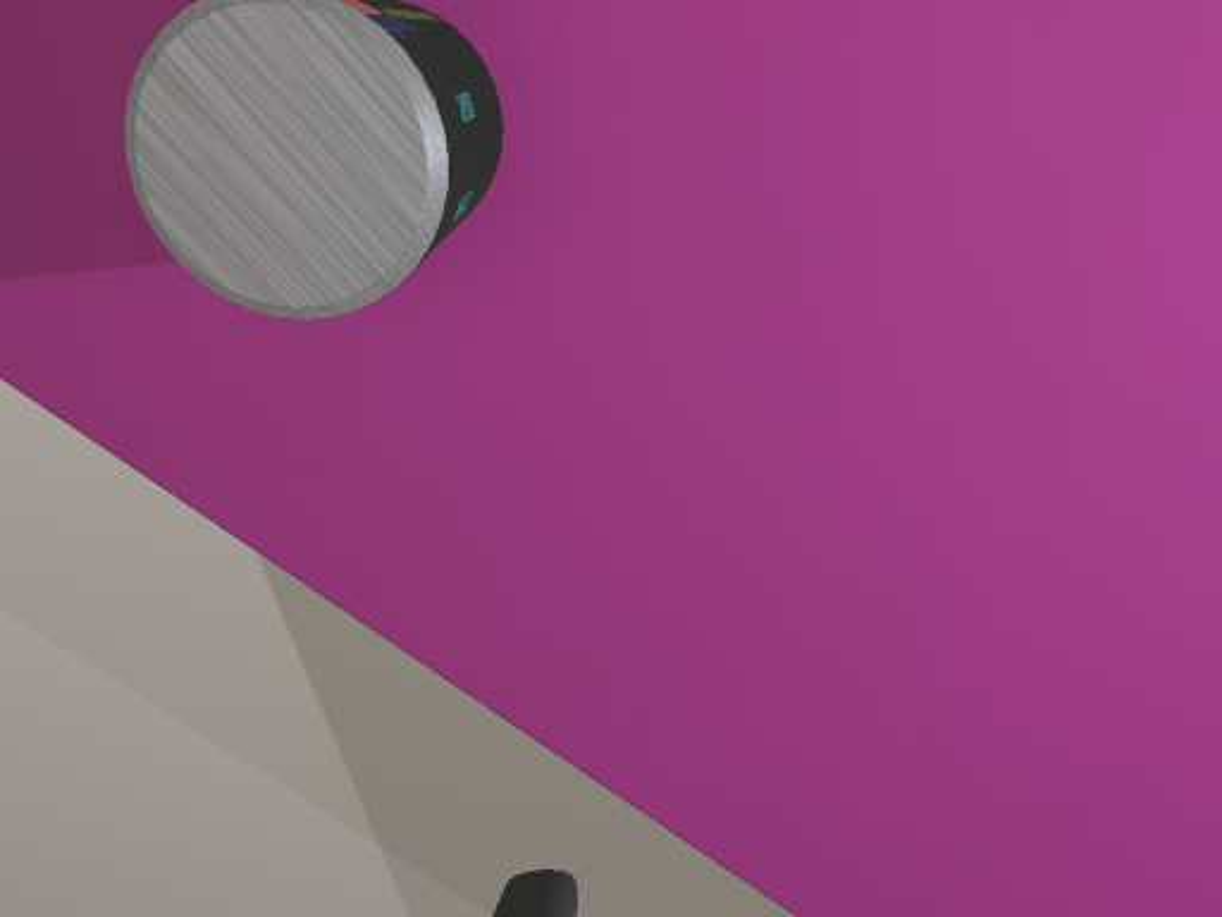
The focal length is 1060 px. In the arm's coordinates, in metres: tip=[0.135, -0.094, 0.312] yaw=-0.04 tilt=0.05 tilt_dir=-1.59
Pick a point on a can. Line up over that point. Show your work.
Can: at (309, 146)
Going straight down, the gripper lands at: (716, 273)
Gap right in the picture ~ -0.099 m
Gap up in the picture ~ 0.052 m
Picture right, in the arm's axes = (cos(yaw), sin(yaw)) = (cos(-0.04), sin(-0.04)) = (0.999, -0.040)
Picture up, in the arm's axes = (-sin(yaw), cos(yaw)) = (0.040, 0.999)
Move = gap right * picture right + gap up * picture up = -0.099 * (0.999, -0.040) + 0.052 * (0.040, 0.999) = (-0.097, 0.056) m
Goal = tip + move = (0.135, -0.094) + (-0.097, 0.056) = (0.038, -0.038) m
Length of the move = sqrt((-0.097)**2 + 0.056**2) = 0.112 m
Lined up already (within 0.02 m)? 0.112 >= 0.02, so no
